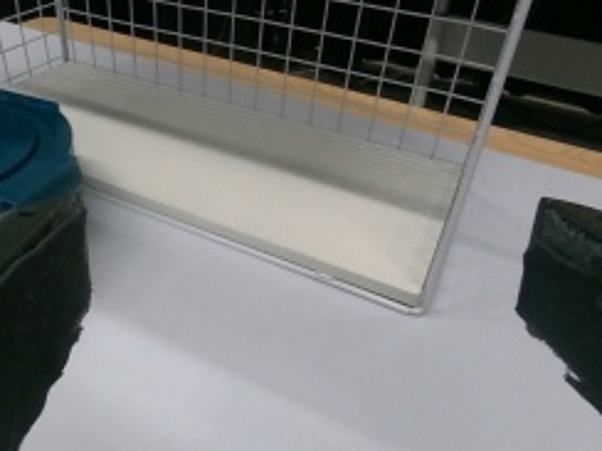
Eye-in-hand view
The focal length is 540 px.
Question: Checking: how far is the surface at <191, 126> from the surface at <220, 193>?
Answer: Approximately 9.5cm.

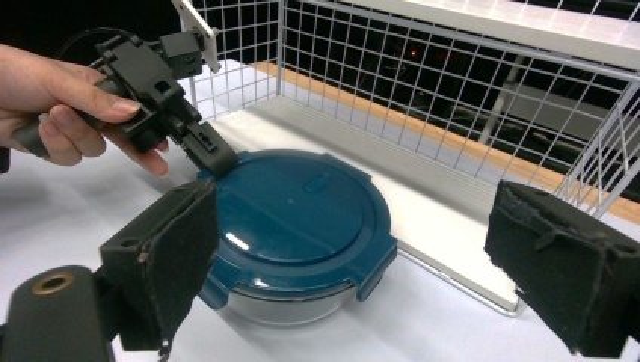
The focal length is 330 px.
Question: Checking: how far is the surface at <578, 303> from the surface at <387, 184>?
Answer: Approximately 29.4cm.

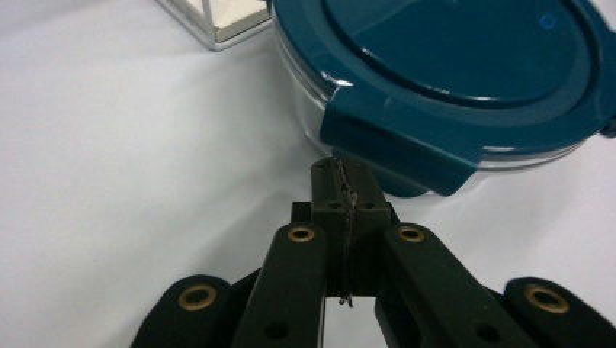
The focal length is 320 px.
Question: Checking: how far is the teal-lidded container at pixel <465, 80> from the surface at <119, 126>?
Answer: Approximately 16.2cm.

